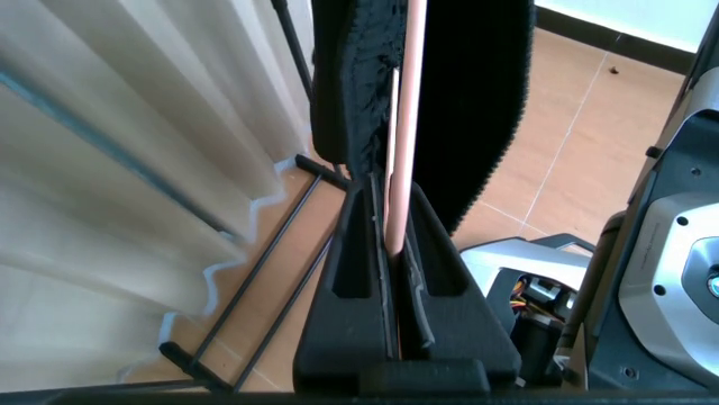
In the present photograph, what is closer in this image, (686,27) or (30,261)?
(30,261)

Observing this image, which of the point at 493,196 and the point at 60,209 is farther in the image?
the point at 493,196

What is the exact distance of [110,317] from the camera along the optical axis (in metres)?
0.94

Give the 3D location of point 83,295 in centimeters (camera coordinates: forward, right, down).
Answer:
(84.8, -63.1, 21.7)

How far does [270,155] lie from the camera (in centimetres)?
129.9

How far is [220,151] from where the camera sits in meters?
0.99

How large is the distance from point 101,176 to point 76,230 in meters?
0.14

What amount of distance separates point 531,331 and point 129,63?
3.309 ft

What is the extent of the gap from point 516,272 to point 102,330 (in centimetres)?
104.5

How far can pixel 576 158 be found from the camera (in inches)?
50.22

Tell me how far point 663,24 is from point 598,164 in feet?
1.78

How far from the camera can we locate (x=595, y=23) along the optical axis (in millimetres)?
1389

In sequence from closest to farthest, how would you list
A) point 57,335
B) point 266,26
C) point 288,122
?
point 57,335, point 266,26, point 288,122

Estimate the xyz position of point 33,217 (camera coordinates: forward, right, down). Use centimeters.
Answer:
(65.2, -57.4, 2.9)

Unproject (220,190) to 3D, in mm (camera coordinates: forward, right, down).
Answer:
(1066, -391, -32)

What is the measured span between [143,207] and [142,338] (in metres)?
0.49

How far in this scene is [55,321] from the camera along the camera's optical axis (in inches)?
31.32

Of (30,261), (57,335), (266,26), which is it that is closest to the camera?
(30,261)

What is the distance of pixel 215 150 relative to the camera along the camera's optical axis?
979 mm

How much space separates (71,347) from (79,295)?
0.418 ft

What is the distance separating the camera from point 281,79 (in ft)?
3.83

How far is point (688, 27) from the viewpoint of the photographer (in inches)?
48.99

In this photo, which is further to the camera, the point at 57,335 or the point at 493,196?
the point at 493,196
